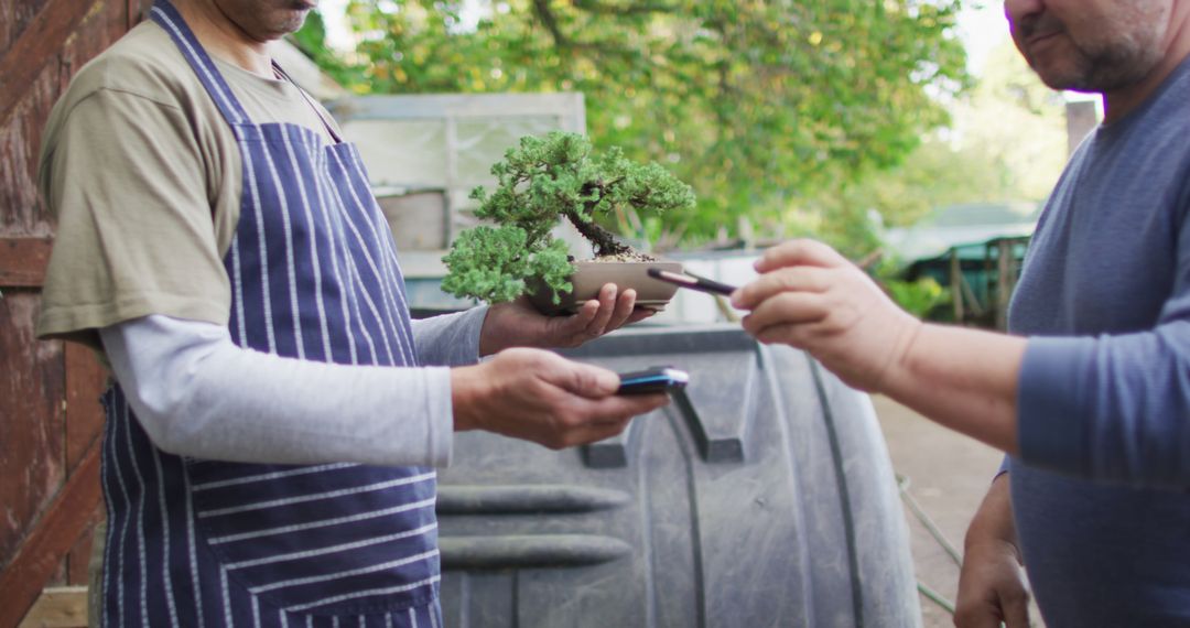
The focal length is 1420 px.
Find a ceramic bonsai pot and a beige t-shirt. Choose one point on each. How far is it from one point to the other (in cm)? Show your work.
Ceramic bonsai pot: at (605, 275), depth ~ 131.1 cm
Beige t-shirt: at (147, 185), depth ~ 108.9 cm
Gap in the image plane ~ 35.9 cm
Depth gap = 131.1 - 108.9 = 22.2 cm
Straight-line distance = sqrt(gap in the image plane**2 + depth gap**2) = sqrt(35.9**2 + 22.2**2) = 42.2 cm
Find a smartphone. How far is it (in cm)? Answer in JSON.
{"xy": [652, 380], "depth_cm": 112.9}
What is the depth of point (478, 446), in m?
1.748
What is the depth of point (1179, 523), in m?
1.153
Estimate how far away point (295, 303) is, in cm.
118.1
